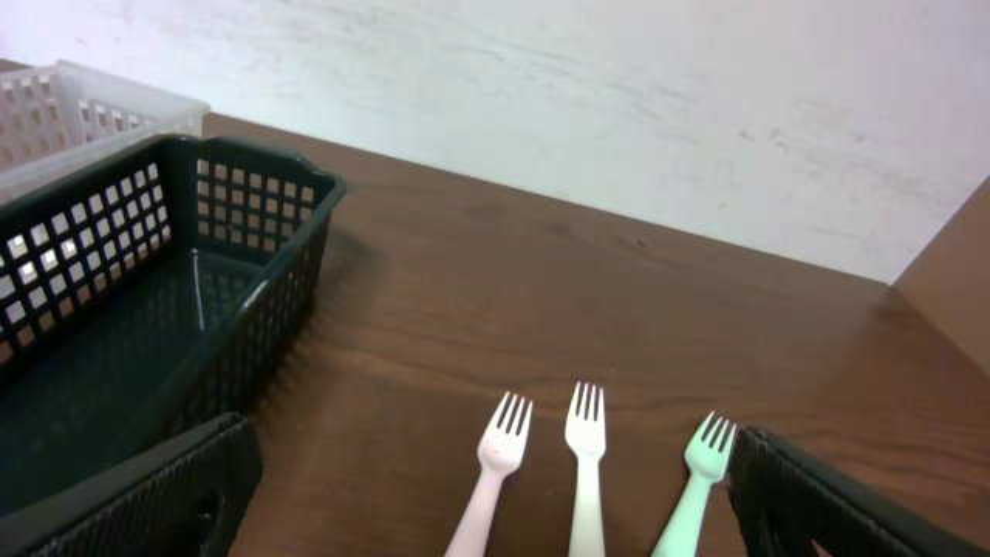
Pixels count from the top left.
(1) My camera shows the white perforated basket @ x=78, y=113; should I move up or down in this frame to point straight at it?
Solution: Up.
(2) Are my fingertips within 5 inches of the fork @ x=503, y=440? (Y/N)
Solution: N.
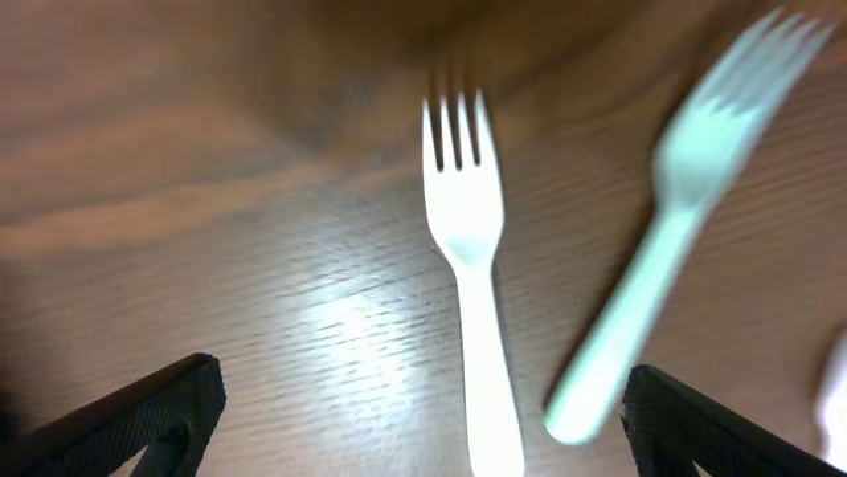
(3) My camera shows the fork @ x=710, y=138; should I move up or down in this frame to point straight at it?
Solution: Up.
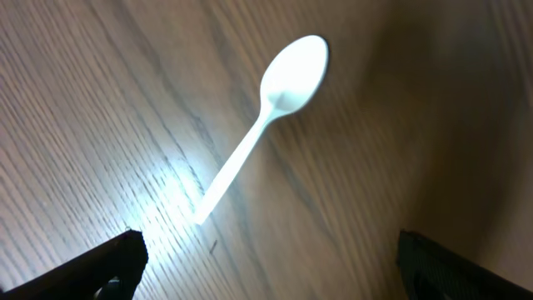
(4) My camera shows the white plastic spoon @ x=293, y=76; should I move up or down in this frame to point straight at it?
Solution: Up.
